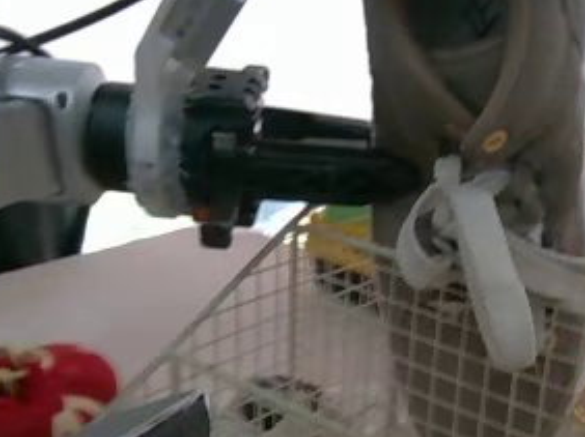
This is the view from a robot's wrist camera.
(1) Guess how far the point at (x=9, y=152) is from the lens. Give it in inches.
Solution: In this image, the depth of the point at (x=9, y=152) is roughly 14.3 inches.
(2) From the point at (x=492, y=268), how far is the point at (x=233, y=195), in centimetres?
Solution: The point at (x=233, y=195) lies at a distance from the point at (x=492, y=268) of about 14.4 centimetres.
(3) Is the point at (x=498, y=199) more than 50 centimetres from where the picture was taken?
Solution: no
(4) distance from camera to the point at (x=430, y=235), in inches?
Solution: Relative to the camera, the point at (x=430, y=235) sits at a depth of 10.9 inches.
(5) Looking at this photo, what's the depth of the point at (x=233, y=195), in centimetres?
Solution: In this image, the depth of the point at (x=233, y=195) is roughly 35.7 centimetres.
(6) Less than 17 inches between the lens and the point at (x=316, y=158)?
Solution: yes
